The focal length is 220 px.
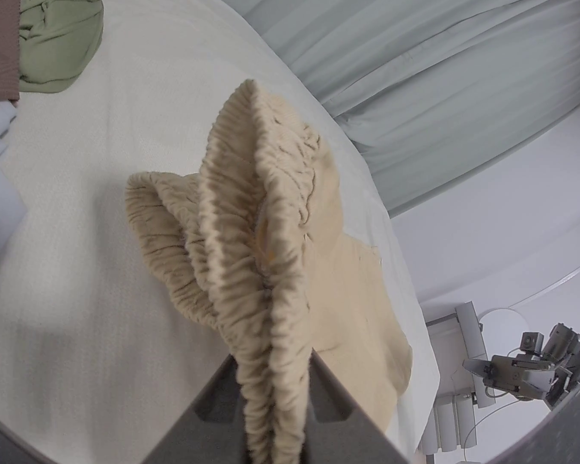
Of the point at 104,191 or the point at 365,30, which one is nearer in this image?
the point at 104,191

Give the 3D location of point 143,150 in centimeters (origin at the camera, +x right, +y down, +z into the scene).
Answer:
(-10.8, -6.1, 13.8)

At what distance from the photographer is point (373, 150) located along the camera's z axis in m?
1.468

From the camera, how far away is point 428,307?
79.69 inches

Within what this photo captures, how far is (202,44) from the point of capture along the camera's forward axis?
28.0 centimetres

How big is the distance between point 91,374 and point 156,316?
48mm

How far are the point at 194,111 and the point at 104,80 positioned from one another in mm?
95

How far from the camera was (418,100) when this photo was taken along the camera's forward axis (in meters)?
1.132

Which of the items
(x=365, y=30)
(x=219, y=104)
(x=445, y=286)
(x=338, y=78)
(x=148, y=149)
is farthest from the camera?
(x=445, y=286)

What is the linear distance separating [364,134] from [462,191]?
1211 mm

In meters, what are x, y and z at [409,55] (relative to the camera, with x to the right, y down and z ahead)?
(0.654, -0.913, 0.898)

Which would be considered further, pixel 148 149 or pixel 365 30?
pixel 365 30

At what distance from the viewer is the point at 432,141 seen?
4.590ft

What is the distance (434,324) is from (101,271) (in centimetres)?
263.5

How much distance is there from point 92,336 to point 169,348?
1.69 inches

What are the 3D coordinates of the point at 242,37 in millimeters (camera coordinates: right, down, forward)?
(-132, -593, 524)

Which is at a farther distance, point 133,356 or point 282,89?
point 282,89

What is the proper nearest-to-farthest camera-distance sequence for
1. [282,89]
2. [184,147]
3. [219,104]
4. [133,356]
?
[133,356]
[184,147]
[219,104]
[282,89]

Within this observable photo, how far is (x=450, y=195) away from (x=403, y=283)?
1.633 m

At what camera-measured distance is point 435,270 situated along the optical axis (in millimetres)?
1952

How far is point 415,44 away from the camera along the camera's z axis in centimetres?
86.2

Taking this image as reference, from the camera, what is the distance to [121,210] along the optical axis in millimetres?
112

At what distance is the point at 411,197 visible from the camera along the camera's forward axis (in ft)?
6.260
